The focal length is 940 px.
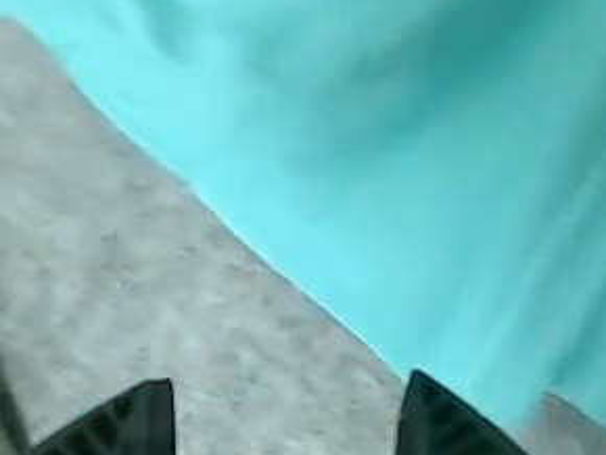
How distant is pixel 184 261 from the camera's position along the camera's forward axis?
24.9 cm

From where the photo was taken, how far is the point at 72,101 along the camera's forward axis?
0.846 feet

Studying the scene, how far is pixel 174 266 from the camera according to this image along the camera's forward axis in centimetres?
25.0

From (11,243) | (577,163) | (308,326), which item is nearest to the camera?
(577,163)

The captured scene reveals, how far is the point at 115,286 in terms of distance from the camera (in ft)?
0.84

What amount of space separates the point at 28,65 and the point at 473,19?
0.406 feet

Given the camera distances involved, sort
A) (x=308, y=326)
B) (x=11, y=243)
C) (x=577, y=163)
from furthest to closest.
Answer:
(x=11, y=243) > (x=308, y=326) > (x=577, y=163)

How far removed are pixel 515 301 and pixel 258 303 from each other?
0.06 meters

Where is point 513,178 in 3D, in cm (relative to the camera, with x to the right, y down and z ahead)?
(4.8, -1.1, 22.0)

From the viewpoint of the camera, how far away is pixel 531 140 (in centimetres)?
21.9

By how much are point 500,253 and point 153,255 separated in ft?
0.30

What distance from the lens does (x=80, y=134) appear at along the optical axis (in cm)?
25.8

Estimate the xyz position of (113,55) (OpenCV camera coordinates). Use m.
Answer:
(-0.050, -0.045, 0.246)

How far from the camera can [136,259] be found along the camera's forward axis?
9.98 inches

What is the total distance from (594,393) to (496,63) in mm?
78

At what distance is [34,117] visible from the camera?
0.860ft

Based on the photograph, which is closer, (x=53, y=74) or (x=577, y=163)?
(x=577, y=163)

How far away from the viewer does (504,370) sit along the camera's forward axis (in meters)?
0.22

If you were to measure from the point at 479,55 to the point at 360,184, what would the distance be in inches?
1.59

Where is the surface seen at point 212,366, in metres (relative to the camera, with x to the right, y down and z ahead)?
(-0.024, 0.037, 0.247)

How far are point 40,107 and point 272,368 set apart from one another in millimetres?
98

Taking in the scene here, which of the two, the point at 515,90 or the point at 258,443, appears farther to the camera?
the point at 258,443

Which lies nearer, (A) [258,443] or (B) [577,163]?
(B) [577,163]
